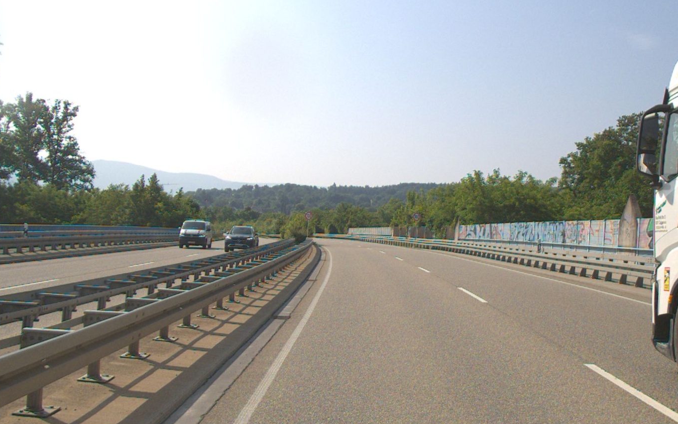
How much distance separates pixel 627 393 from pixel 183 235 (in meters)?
65.3

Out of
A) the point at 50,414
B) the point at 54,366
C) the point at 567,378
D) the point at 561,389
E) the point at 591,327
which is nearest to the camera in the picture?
the point at 54,366

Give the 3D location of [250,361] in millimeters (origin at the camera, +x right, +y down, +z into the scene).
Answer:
(-1028, 1670, 9464)

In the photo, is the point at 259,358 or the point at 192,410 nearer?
the point at 192,410

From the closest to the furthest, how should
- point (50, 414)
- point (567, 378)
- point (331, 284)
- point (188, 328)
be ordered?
point (50, 414) < point (567, 378) < point (188, 328) < point (331, 284)

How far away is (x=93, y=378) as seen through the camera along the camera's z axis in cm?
748

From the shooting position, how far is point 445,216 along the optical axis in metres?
77.0

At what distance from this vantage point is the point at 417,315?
47.5 feet

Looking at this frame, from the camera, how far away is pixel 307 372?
28.3 ft

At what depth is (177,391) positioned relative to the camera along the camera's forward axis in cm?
726

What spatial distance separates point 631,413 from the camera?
22.2 feet

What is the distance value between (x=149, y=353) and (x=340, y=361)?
2.16 meters

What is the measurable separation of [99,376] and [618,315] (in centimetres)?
1024

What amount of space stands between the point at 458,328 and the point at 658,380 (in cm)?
457

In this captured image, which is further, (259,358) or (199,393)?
(259,358)

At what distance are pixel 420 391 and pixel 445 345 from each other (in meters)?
3.14

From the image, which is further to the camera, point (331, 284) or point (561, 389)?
point (331, 284)

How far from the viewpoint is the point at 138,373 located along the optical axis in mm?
7978

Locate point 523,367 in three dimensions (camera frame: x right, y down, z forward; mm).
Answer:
(2095, 1686, 9001)

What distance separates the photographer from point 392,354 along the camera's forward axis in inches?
392

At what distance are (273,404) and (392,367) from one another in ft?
7.36

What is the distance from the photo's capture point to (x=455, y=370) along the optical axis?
29.0 feet

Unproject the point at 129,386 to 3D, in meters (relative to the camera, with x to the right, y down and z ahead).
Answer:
(-1.88, 1.50, 7.35)
